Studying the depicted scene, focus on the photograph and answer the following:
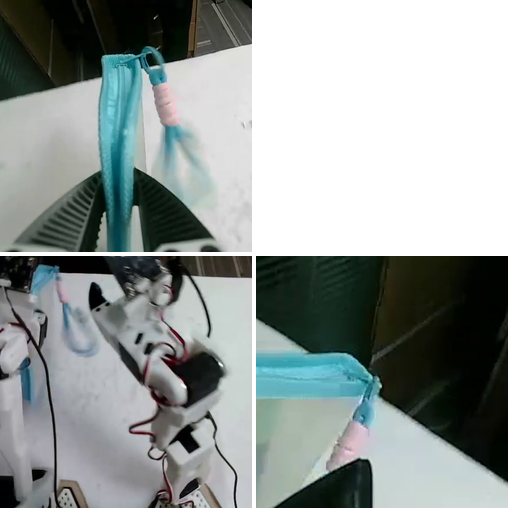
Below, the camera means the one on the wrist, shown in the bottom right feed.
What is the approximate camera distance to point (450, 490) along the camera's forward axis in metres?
0.55

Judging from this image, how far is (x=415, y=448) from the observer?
1.918 feet

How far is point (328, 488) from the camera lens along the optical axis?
0.12 m

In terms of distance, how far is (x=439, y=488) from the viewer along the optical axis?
54.5 centimetres

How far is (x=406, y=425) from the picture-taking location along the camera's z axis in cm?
60.9

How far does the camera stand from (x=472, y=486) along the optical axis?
55.5 cm

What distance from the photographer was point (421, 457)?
1.887 ft

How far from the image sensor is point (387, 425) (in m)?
0.60
